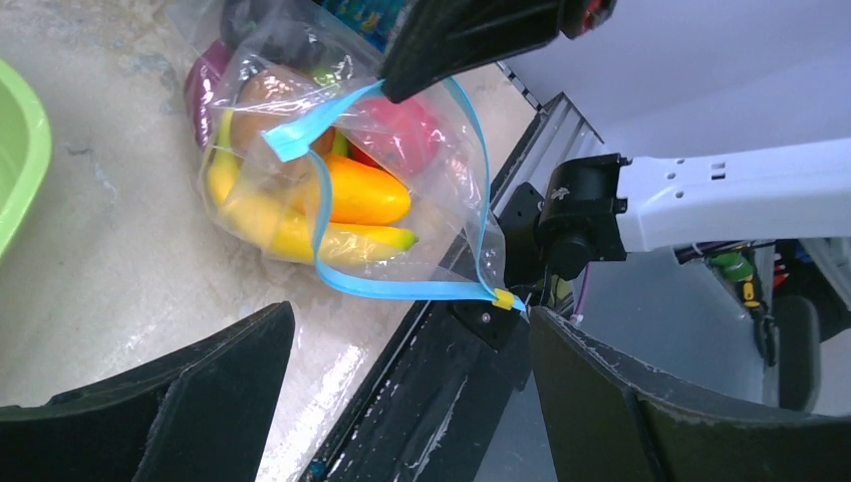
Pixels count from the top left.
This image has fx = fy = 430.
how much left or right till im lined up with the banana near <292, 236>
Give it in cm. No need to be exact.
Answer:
8 cm to the left
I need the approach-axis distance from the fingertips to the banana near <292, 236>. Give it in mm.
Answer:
about 107 mm
